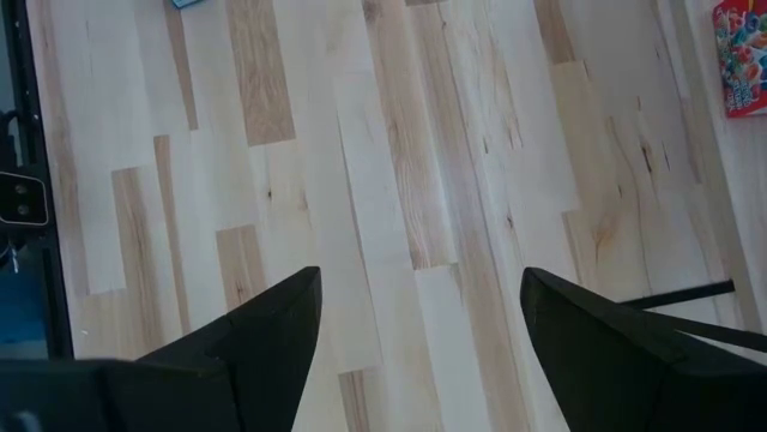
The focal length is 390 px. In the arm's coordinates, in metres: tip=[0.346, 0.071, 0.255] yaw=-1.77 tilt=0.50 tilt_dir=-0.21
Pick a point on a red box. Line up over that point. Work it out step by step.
Red box: at (744, 37)
Spot straight below the gripper: (395, 278)
Error right in the picture ≈ 0.201 m
Error up in the picture ≈ 0.143 m
Picture right, in the arm's axes = (cos(yaw), sin(yaw)) = (cos(-1.77), sin(-1.77)) = (-0.198, -0.980)
Picture up, in the arm's axes = (-sin(yaw), cos(yaw)) = (0.980, -0.198)
Move = error right × picture right + error up × picture up = 0.201 × (-0.198, -0.980) + 0.143 × (0.980, -0.198) = (0.100, -0.225) m
Goal = tip + move = (0.346, 0.071) + (0.100, -0.225) = (0.446, -0.154) m
Length of the move = √(0.100² + (-0.225)²) = 0.246 m
Lined up to begin with (within 0.02 m)? 0.246 ≥ 0.02, so no
